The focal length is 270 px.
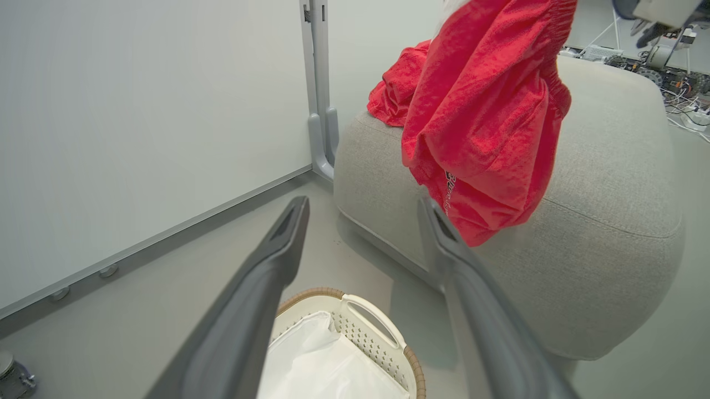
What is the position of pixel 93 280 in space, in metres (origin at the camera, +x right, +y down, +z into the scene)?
(-0.583, 0.204, 0.576)

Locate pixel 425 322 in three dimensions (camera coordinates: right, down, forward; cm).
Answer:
(13.9, 26.3, 53.2)

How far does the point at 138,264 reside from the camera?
0.618 m

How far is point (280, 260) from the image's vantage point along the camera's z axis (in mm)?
79

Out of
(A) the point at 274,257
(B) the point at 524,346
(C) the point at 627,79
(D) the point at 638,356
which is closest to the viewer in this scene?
(B) the point at 524,346

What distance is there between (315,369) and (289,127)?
56.4 centimetres

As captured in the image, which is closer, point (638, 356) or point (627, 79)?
point (638, 356)

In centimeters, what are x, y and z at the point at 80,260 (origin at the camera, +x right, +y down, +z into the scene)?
(-53.7, 14.0, 50.2)

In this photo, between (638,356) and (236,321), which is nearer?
(236,321)

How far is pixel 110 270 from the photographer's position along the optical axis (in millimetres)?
591

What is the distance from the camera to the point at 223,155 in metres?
0.634

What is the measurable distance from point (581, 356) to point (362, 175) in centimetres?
43.9

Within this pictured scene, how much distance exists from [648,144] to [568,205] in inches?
9.22

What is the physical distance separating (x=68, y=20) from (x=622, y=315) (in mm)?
851

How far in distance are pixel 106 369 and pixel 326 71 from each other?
0.796m

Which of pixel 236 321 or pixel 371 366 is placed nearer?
pixel 236 321

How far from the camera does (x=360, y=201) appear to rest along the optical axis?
0.549m

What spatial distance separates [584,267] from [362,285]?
0.395m

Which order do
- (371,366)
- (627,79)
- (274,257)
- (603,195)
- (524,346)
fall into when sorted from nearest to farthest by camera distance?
(524,346) < (274,257) < (603,195) < (371,366) < (627,79)

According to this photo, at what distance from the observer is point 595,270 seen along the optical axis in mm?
318

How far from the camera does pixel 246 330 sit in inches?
2.41

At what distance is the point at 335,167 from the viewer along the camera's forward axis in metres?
0.586

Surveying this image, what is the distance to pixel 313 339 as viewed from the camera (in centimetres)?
44.3
